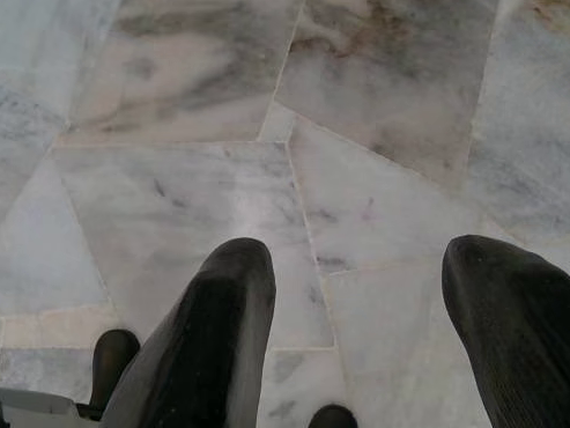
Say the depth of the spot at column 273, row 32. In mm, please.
787 mm
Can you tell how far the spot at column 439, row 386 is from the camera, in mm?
631 mm
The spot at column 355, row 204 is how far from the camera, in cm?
70.4 cm
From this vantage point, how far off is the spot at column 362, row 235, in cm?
69.2 cm
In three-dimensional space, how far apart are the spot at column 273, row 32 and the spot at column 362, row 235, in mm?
371 mm
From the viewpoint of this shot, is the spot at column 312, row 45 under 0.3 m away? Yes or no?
no
